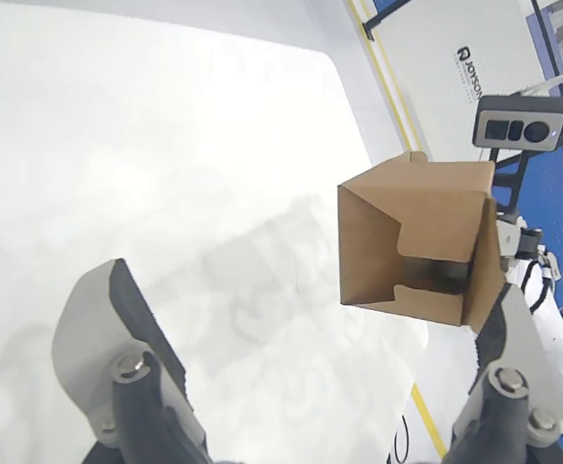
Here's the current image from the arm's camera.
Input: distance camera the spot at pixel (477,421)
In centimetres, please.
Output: 7 centimeters
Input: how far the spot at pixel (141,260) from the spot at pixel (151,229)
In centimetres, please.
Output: 3 centimeters
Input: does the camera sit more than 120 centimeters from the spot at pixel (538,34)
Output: Yes
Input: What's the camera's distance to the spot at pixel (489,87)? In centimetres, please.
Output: 238 centimeters
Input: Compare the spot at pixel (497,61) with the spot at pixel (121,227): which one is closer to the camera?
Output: The spot at pixel (121,227)
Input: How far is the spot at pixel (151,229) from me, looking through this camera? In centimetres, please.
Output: 28 centimeters
